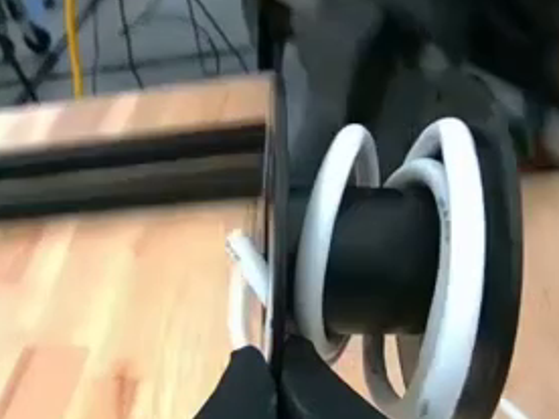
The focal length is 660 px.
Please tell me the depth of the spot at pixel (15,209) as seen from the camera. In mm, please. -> Its depth is about 466 millimetres.
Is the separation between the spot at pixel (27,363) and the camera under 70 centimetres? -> yes
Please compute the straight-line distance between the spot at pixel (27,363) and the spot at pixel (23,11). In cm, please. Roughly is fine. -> Somewhere around 267 centimetres.
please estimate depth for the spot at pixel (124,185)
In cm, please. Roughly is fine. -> Around 46 centimetres.
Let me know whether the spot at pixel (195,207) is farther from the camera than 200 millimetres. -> yes
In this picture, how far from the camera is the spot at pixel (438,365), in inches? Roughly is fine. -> Roughly 4 inches.
